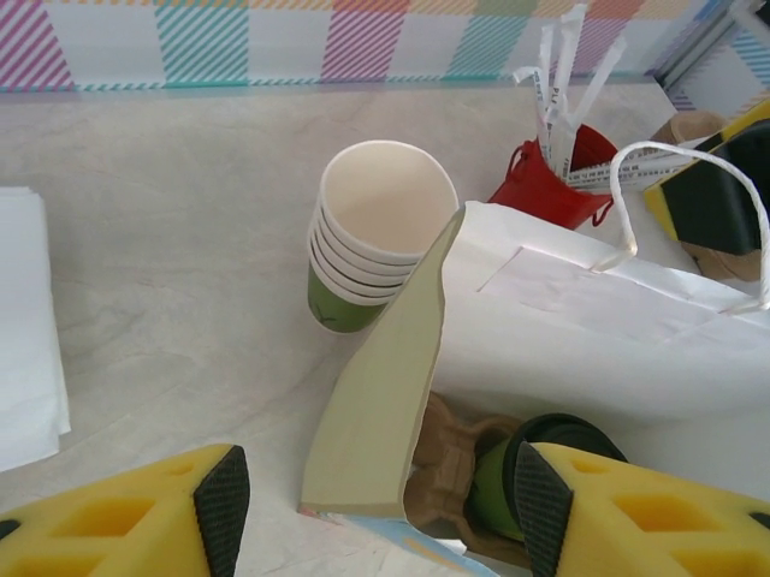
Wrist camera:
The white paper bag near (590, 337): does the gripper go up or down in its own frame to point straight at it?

Down

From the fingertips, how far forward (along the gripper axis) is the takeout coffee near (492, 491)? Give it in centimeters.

15.6 cm

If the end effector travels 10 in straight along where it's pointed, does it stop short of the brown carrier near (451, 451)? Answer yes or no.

No

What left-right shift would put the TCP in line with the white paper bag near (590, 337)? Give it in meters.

Right: 0.110 m

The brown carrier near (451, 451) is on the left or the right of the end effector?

Right

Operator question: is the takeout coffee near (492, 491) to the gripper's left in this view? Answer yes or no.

No

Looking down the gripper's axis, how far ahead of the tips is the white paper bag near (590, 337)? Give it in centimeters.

14.1 cm

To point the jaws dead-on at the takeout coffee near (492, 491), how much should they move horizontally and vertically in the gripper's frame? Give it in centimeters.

Right: 7.6 cm, then down: 18.7 cm

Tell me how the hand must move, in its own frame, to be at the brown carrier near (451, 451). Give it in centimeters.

Right: 5.7 cm, then down: 19.9 cm, then forward: 20.4 cm

